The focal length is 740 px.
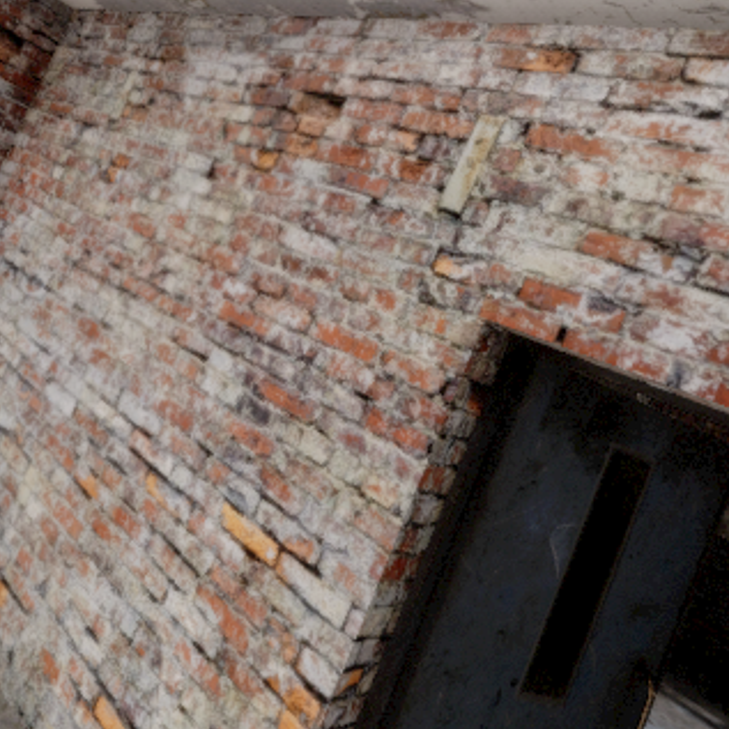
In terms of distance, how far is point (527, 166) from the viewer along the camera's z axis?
235 cm

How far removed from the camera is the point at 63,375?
351cm

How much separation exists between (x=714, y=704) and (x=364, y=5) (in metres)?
8.01

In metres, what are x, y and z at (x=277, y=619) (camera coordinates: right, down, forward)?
(-0.30, 0.80, 2.56)

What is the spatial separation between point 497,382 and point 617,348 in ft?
1.55

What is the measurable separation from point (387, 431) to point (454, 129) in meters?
1.05

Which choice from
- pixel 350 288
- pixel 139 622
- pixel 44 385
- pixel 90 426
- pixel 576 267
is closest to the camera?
pixel 576 267

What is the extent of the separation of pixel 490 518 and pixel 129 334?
1.73m

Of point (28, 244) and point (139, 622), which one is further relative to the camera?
point (28, 244)

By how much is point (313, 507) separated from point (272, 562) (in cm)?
24

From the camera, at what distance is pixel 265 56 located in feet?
10.4

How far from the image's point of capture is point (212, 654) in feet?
8.80

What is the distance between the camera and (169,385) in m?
3.08

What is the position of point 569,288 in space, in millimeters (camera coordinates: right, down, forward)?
(578, -237, 2220)

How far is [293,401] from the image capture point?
2.70 m

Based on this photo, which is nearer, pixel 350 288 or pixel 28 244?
pixel 350 288

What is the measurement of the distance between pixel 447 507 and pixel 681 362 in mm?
869

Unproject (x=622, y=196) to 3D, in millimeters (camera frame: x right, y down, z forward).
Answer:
(728, -496, 2178)

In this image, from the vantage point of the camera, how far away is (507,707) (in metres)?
2.86

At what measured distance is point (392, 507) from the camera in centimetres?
241

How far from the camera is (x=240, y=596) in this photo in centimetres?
267

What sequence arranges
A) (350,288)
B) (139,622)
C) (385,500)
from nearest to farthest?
1. (385,500)
2. (350,288)
3. (139,622)

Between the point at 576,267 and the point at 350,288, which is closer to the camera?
the point at 576,267
